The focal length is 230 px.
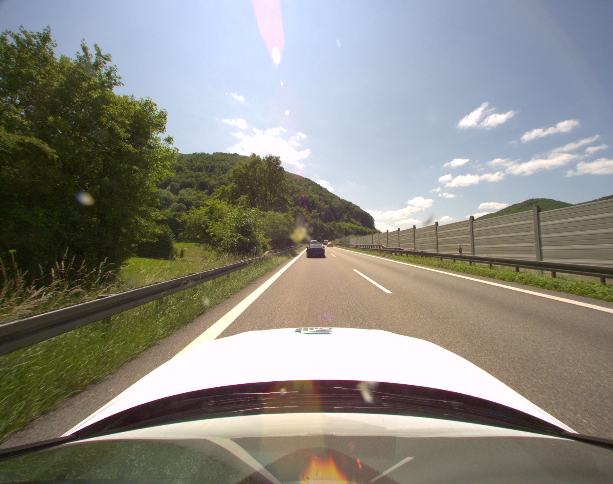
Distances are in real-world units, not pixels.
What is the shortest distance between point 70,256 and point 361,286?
1261 centimetres

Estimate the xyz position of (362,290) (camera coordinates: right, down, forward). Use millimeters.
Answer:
(1606, 1530, 7094)

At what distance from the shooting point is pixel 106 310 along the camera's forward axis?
3.37m

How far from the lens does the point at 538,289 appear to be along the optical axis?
6826mm

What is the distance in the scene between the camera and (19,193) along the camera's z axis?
7.96m

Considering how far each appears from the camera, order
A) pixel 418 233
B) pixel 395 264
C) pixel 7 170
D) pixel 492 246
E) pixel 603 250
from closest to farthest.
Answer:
pixel 7 170 < pixel 603 250 < pixel 492 246 < pixel 395 264 < pixel 418 233

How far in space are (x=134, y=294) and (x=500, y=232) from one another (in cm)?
1503

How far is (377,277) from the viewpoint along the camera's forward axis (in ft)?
31.9

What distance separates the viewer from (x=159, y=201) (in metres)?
11.1

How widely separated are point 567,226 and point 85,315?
13.9 m

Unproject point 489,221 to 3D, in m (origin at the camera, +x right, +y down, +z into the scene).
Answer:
(9.74, -1.04, 12.52)

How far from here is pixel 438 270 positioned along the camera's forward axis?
11493 millimetres

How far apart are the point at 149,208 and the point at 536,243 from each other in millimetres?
18528

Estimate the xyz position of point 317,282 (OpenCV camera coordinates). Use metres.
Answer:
(0.25, 1.54, 8.66)

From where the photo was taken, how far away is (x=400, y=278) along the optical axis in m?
9.38

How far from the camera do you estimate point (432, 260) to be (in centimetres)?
1426

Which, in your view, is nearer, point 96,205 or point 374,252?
point 96,205

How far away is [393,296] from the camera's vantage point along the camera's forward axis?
622 centimetres

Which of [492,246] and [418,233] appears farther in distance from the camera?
[418,233]

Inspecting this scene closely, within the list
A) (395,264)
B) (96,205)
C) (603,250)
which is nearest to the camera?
(603,250)

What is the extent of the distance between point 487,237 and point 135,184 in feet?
59.0

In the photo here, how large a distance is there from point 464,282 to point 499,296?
6.79ft

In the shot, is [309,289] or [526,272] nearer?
[309,289]
